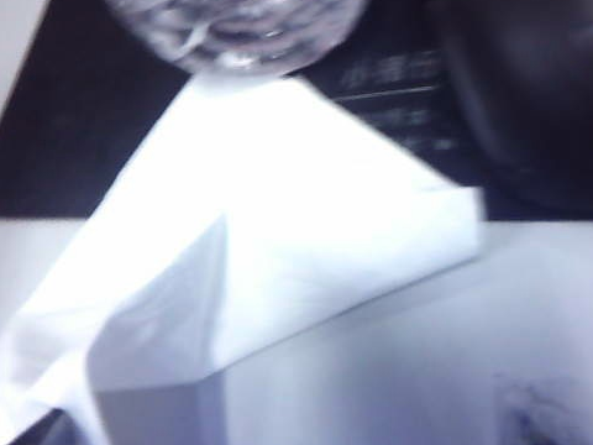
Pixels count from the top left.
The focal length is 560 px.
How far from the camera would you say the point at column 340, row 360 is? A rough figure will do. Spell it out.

One hundred twenty millimetres.

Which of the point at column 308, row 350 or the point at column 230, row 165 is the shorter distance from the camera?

The point at column 308, row 350.

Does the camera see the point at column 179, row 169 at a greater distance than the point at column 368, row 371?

Yes.

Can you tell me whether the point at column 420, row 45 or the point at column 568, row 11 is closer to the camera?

The point at column 568, row 11.

